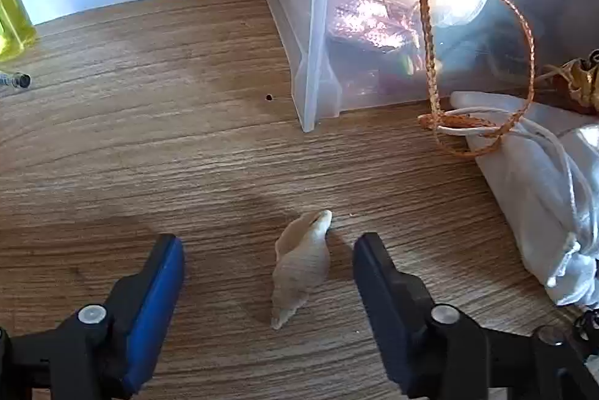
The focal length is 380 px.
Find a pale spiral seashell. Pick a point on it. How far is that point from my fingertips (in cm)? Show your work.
Where the fingertips would meet: at (269, 246), depth: about 13.1 cm
Pale spiral seashell: at (301, 265), depth: about 11.3 cm
Forward = object depth - fingertip depth = 11.3 - 13.1 = -1.8 cm
Right of the fingertips: about 1.0 cm
Down from the fingertips: about 0.2 cm
Distance = sqrt(forward^2 + right^2 + down^2) = sqrt((-1.8)^2 + 1.0^2 + 0.2^2) = 2.1 cm
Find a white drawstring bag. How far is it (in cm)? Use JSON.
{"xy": [574, 204], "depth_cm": 8.6}
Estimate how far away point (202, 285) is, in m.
0.121
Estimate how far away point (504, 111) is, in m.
0.128
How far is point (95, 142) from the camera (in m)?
0.162
